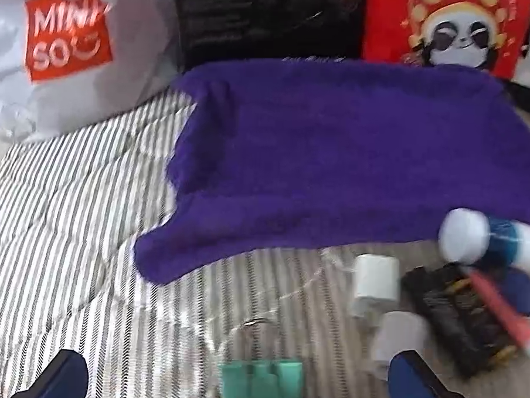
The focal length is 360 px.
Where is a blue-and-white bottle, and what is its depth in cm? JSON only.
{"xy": [491, 245], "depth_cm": 18.9}
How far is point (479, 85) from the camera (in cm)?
31.3
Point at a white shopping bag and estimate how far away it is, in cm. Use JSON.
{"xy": [46, 17], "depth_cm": 24.0}
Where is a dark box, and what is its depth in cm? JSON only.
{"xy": [456, 318], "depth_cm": 19.0}
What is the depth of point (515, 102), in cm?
34.4
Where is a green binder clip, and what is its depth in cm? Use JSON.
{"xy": [262, 381], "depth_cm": 17.8}
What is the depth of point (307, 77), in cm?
33.9
